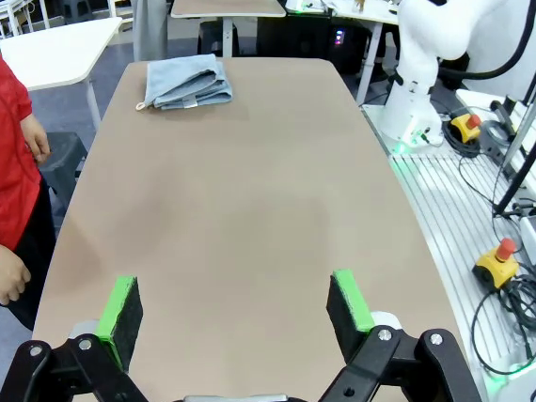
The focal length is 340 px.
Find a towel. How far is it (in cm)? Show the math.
Pixel: (181, 83)
Opposite edges: (146, 87), (225, 77)
Size in the image = √((225 − 146)² + (87 − 77)²) = 80 px
Real size ≈ 19.4 cm
Depth = focal length × real size / size in the image = 340 × 19.4 / 80 = 82.4 cm
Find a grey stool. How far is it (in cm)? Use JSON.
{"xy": [69, 151], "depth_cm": 135.2}
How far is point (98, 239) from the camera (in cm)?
50.0
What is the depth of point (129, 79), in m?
0.86
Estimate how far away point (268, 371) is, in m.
0.37
